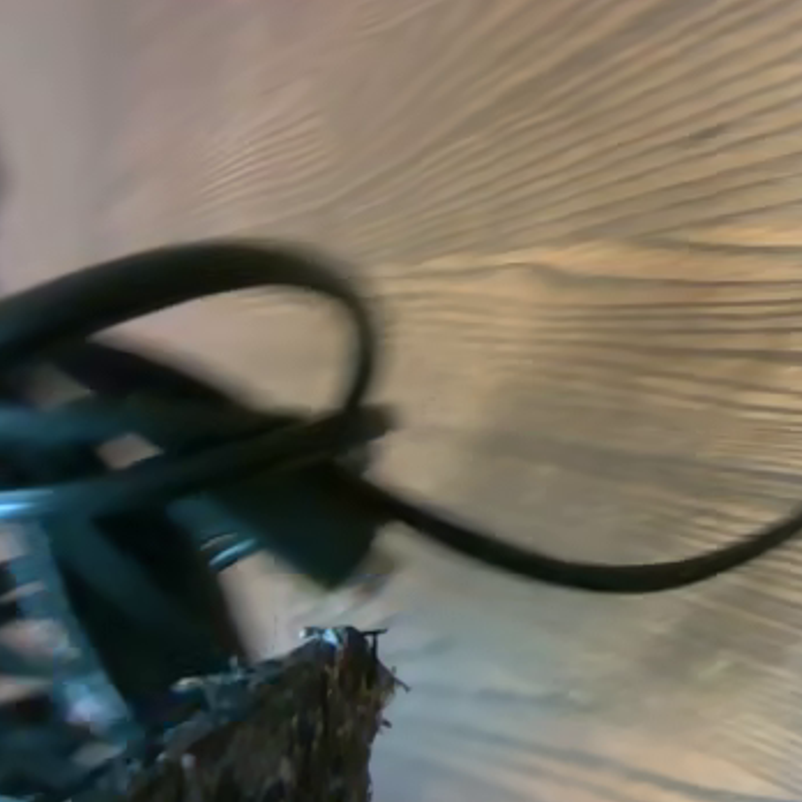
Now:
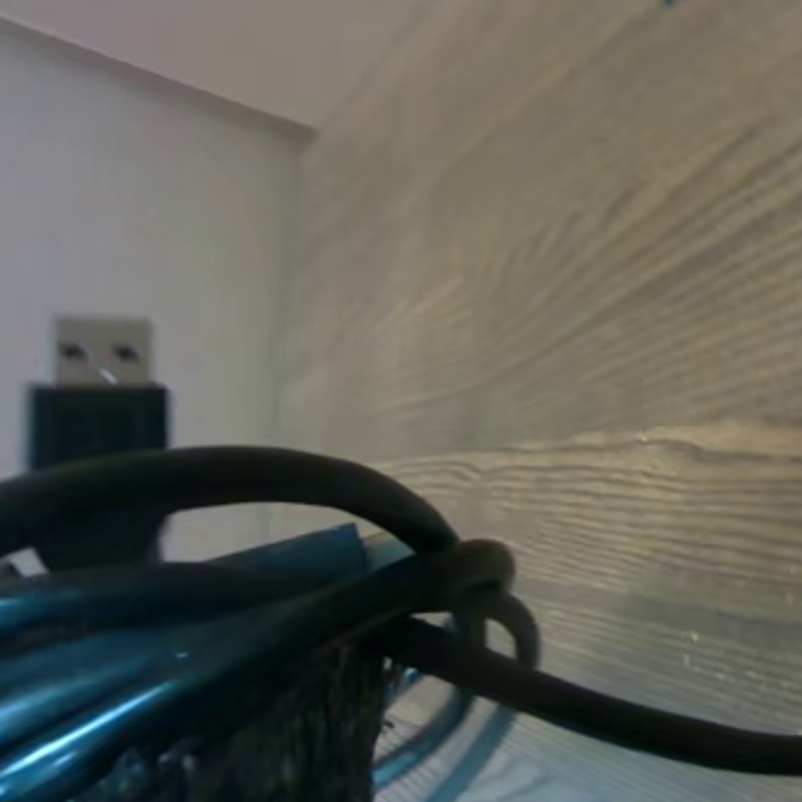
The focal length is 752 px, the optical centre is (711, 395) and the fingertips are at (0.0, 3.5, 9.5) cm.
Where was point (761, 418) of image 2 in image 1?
[629, 238]
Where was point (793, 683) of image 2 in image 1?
[645, 515]
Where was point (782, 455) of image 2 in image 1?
[647, 278]
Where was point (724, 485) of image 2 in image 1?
[584, 311]
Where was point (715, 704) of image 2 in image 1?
[564, 537]
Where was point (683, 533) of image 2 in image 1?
[538, 363]
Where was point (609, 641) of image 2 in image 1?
[460, 479]
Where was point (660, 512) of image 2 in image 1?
[515, 342]
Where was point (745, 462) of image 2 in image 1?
[607, 286]
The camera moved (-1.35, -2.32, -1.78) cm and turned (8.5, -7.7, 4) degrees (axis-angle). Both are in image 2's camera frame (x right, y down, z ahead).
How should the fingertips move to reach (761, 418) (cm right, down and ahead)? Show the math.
In image 1: (629, 238)
Lens distortion: small
Corrected for the turn = (629, 238) rotated by (-8.5, 7.7, -4) degrees = (724, 355)
Parallax in y = 355 - 418 = -63 px
Pixels from centre = 355 - 395 = -40 px
Depth = (focal length × move down - pixels from centre × move ahead) / parallax = (752 × (-2.32) - (-40) × (-1.78)) / (-63) = (-1744.64 - 71.2) / (-63) = -1815.84 / (-63) = 28.8 cm
Right of the camera = (x - centre x) × depth / focal length = (761 - 711) × 28.8 / 752 = 1.9 cm
Down from the camera = (y - centre y) × depth / focal length = (418 - 395) × 28.8 / 752 = 0.9 cm
Offset = (right, down, depth) - fingertips = (1.9, 0.9, 28.8) - (0.0, 3.5, 9.5) = (1.9, -2.6, 19.3) cm
Between the fingers? no
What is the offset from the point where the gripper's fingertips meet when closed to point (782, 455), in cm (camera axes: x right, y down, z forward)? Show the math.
In image 1: (647, 278)
Lens distortion: small
Corrected for the turn = (647, 278) rotated by (-8.5, 7.7, -4) degrees = (744, 392)
Parallax in y = 392 - 455 = -63 px
Pixels from centre = 392 - 395 = -3 px
Depth = (focal length × move down - pixels from centre × move ahead) / parallax = (752 × (-2.32) - (-3) × (-1.78)) / (-63) = (-1744.64 - 5.34) / (-63) = -1749.98 / (-63) = 27.8 cm
Right of the camera = (x - centre x) × depth / focal length = (782 - 711) × 27.8 / 752 = 2.6 cm
Down from the camera = (y - centre y) × depth / focal length = (455 - 395) × 27.8 / 752 = 2.2 cm
Offset = (right, down, depth) - fingertips = (2.6, 2.2, 27.8) - (0.0, 3.5, 9.5) = (2.6, -1.3, 18.3) cm
Between the fingers? no
